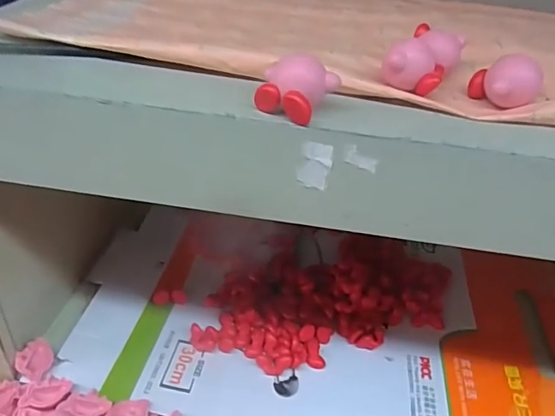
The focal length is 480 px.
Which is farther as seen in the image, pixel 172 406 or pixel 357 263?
pixel 357 263

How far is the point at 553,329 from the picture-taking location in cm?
48.0

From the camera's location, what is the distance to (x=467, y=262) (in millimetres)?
560

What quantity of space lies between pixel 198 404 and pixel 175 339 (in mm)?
71

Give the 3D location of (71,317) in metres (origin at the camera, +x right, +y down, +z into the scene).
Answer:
(-0.192, 0.103, 0.451)

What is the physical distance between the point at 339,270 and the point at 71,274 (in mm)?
269

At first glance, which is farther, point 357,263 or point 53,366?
point 357,263

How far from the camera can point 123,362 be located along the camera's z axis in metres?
0.419

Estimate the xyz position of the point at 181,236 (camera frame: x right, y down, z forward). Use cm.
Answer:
(-10.9, 3.3, 55.0)

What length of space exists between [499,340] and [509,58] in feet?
1.020

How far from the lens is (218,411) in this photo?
39.3 cm

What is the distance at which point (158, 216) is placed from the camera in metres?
0.566

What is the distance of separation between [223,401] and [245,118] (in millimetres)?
262

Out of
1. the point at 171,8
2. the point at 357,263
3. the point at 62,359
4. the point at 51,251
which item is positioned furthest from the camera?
the point at 357,263

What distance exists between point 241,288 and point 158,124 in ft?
0.901

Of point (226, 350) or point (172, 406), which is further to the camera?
point (226, 350)

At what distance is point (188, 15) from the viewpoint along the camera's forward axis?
0.360 m

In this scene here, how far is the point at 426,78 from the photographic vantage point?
0.866 ft

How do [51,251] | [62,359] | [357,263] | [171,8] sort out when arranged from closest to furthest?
[171,8] < [62,359] < [51,251] < [357,263]

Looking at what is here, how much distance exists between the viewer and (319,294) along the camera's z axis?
485mm

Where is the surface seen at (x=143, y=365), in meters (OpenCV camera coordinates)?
(-0.116, 0.136, 0.421)

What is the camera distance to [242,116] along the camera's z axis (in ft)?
0.786

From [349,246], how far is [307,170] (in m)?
0.332
